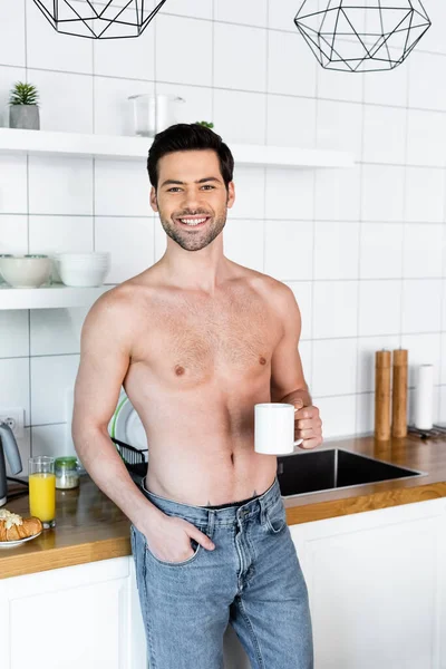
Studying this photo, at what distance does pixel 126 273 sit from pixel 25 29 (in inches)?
27.7

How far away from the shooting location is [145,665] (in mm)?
1955

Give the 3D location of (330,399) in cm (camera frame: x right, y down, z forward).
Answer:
(36, 22, 285)

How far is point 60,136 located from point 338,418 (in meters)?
1.33

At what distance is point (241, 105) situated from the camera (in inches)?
102

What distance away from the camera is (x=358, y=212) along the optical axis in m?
2.84

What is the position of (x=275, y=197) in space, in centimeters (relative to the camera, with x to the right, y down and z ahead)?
(17, -43, 269)

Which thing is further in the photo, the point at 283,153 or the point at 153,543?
the point at 283,153

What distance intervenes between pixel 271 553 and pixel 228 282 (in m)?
0.60

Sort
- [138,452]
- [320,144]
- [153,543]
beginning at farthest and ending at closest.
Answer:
[320,144] → [138,452] → [153,543]

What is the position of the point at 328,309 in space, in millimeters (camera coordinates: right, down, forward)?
(345, -82, 2826)

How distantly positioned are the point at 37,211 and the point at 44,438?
2.07 feet

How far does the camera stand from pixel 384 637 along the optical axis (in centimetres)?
231

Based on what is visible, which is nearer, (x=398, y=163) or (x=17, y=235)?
(x=17, y=235)

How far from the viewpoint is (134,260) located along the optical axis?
248cm

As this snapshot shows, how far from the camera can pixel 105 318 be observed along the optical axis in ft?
5.83

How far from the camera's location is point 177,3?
2.46 metres

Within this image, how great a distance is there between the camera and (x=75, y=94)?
2346 millimetres

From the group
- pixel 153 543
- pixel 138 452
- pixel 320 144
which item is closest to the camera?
pixel 153 543

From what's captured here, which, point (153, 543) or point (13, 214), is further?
point (13, 214)

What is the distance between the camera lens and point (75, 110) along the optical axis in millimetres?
2350

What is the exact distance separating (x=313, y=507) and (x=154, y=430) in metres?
0.53

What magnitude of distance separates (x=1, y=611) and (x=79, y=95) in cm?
135
